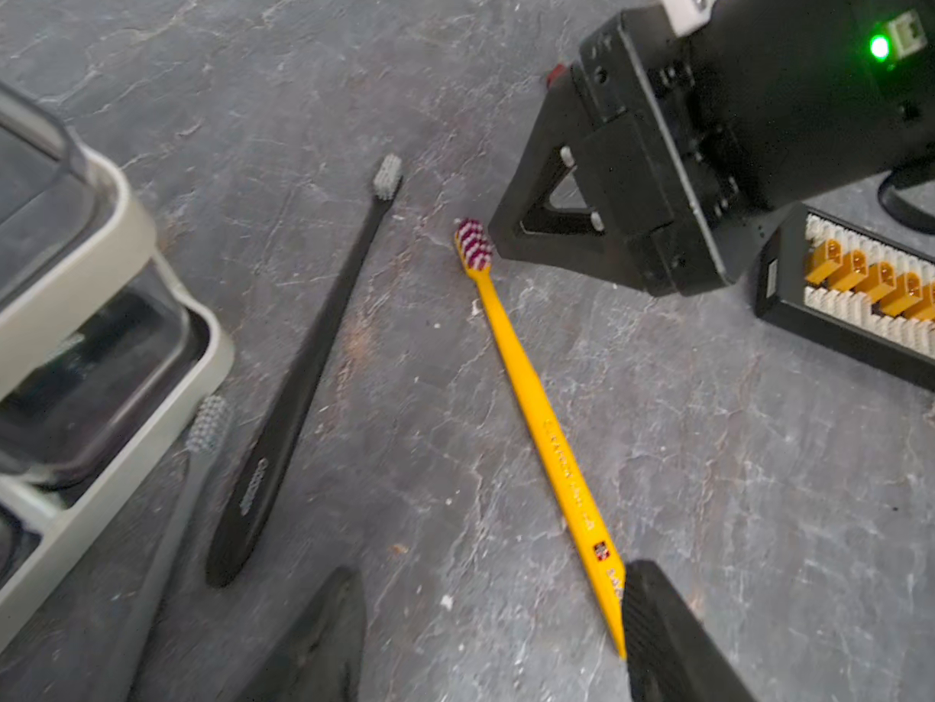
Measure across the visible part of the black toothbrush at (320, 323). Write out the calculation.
Physical size ≈ 18.2 cm
Endpoints: (217, 586), (388, 155)
Size in the image = √((388 - 217)² + (586 - 155)²) = 464 px
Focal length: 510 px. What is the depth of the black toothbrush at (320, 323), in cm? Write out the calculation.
Depth = focal length · physical size / size in the image = 510 · 18.2 / 464 = 20.0 cm
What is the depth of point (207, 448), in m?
0.184
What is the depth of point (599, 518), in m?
0.201
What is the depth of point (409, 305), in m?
0.236
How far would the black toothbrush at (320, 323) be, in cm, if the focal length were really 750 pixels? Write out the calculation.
Depth = focal length · physical size / size in the image = 750 · 18.2 / 464 = 29.4 cm
